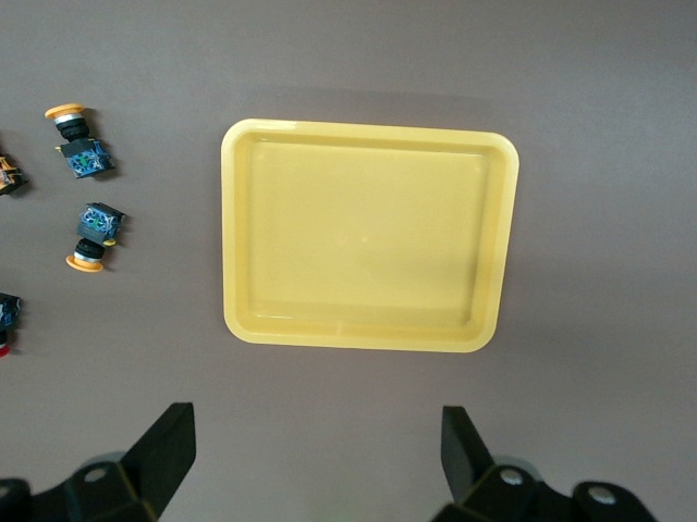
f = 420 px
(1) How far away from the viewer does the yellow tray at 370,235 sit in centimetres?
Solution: 52
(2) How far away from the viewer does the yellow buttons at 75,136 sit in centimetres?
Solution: 46
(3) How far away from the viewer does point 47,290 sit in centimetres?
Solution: 54
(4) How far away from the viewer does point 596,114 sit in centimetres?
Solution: 49
